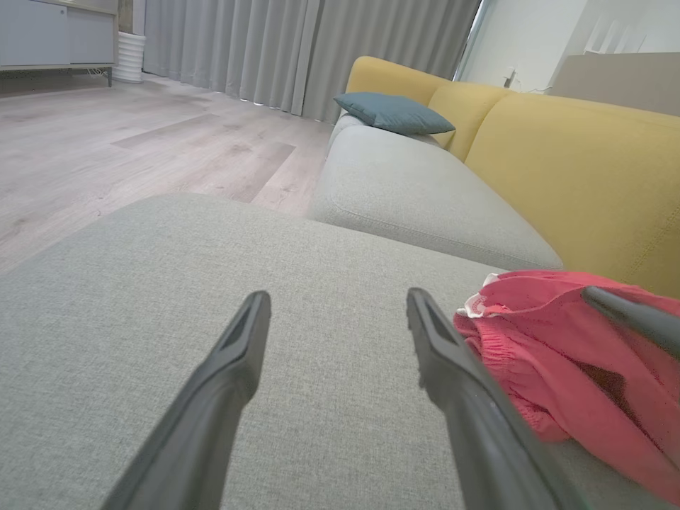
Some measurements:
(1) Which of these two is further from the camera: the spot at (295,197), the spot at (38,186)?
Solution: the spot at (295,197)
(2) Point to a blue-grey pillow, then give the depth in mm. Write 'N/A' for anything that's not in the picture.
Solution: (393,112), 1692 mm
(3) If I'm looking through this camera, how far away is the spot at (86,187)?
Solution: about 1170 mm
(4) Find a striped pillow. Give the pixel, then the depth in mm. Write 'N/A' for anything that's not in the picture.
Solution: N/A
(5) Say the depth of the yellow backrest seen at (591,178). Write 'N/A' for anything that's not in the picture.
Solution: about 808 mm
